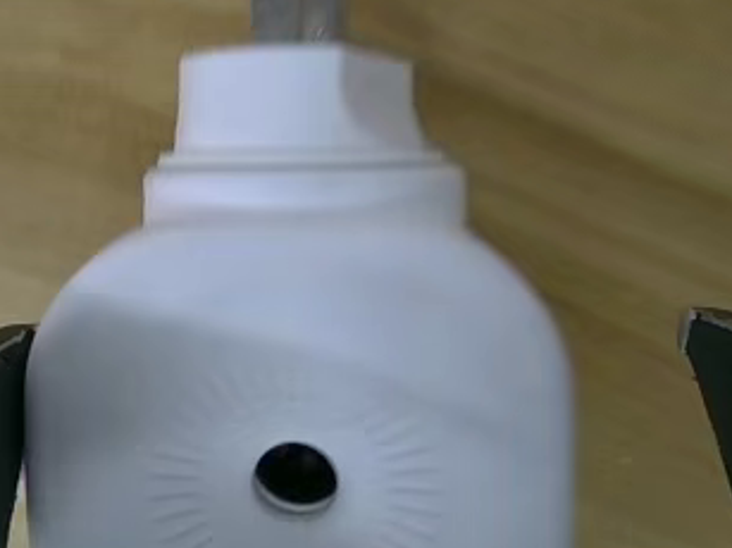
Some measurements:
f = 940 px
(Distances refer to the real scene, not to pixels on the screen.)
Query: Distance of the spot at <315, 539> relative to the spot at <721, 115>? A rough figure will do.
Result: 8 cm.
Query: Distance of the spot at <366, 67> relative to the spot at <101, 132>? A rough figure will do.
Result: 5 cm.
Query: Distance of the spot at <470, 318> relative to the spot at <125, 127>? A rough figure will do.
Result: 6 cm.
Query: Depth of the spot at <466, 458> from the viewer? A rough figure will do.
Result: 9 cm.
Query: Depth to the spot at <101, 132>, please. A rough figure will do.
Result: 13 cm.
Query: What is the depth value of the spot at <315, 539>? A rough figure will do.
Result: 9 cm.
